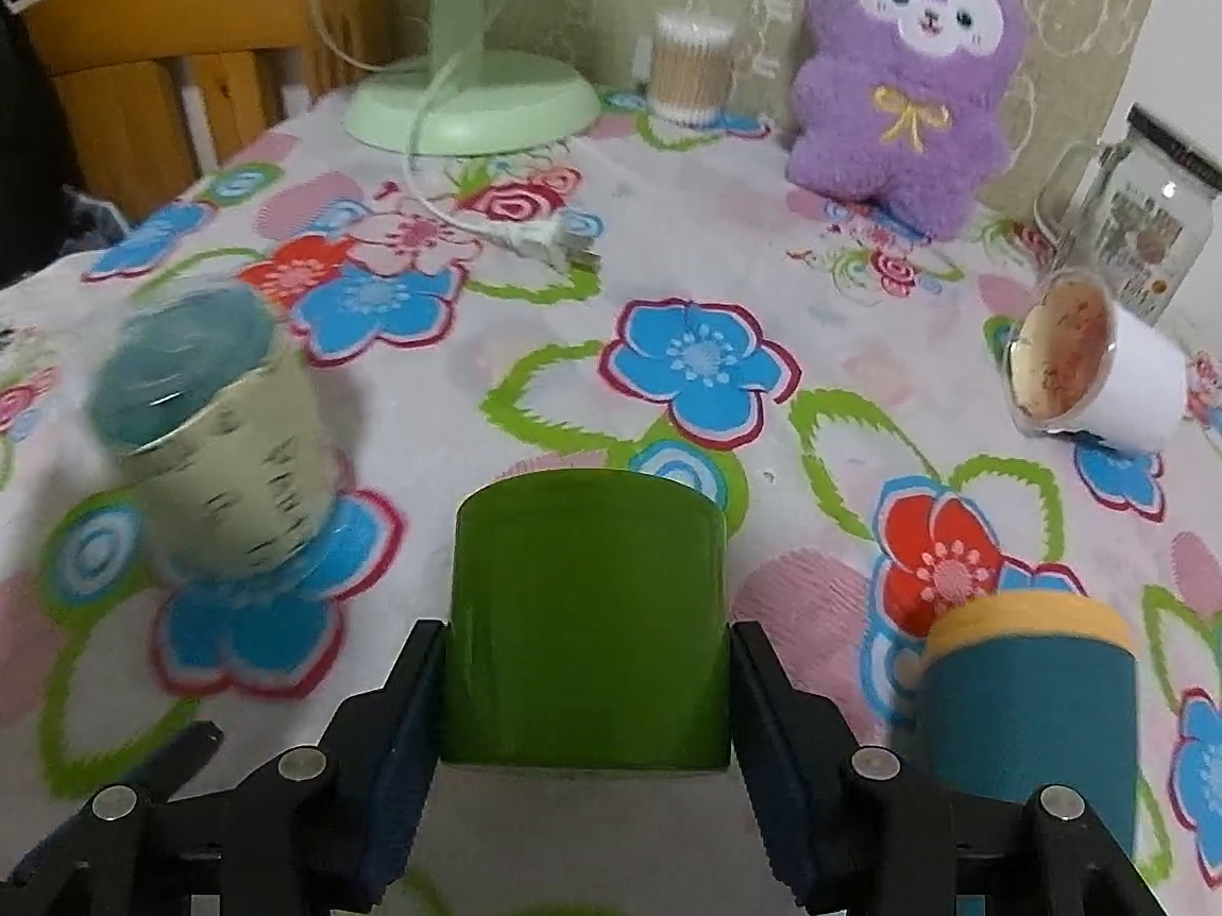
Facing the camera, which way do I nudge the green cup so it gets nearer the purple plush toy, my left or right?
left
If this image were rotated a full 360 degrees, on which side of the purple plush toy would the green cup be, left or right?
left
With two side-by-side cameras at this spot, which would have the bigger pixel offset between views: the purple plush toy or the green cup?
the green cup
If the purple plush toy is ranked as less distant from the camera than the green cup, is that ranking wrong or correct?
wrong
